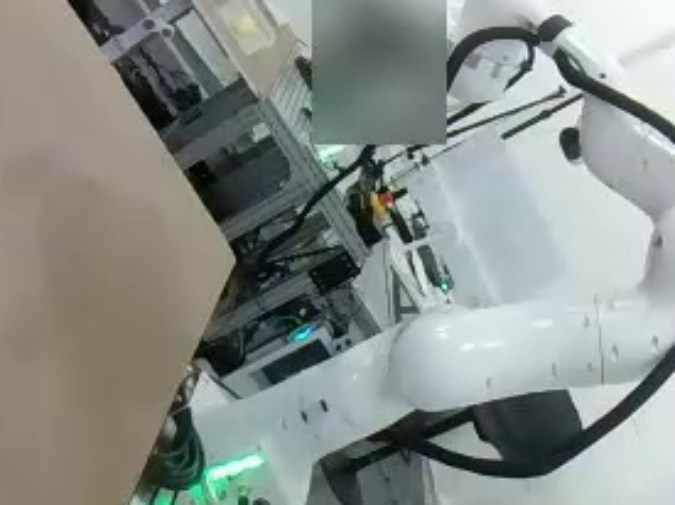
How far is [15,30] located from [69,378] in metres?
0.436

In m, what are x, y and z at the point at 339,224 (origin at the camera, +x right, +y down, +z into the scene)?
(0.009, -0.088, 2.747)

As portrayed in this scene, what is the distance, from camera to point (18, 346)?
67.3 centimetres

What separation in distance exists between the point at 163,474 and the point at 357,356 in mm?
274

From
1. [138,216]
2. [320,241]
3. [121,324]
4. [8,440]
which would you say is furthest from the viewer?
[320,241]

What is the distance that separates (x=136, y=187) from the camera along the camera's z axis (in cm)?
101.9

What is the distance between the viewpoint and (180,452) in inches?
40.98

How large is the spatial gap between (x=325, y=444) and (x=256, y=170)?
6.681ft

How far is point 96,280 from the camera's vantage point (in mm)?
839

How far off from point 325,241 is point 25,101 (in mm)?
2133

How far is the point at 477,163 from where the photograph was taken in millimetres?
3266

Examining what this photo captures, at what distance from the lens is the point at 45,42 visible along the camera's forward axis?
98.6 centimetres

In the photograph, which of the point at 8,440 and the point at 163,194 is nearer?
the point at 8,440

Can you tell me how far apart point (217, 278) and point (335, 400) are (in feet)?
0.698

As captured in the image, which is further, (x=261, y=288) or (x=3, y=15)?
(x=261, y=288)

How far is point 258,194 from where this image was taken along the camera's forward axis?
2919mm

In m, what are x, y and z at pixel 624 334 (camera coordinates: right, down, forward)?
(0.340, 0.088, 1.013)

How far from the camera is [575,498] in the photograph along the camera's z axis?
365.1 cm

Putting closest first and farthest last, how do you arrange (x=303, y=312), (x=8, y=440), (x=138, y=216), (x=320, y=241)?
(x=8, y=440)
(x=138, y=216)
(x=320, y=241)
(x=303, y=312)

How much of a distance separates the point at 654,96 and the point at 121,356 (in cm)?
409.2

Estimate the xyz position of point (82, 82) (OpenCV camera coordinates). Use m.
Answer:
(-0.300, -0.211, 1.030)

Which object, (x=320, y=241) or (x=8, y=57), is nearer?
(x=8, y=57)

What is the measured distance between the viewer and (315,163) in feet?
8.583
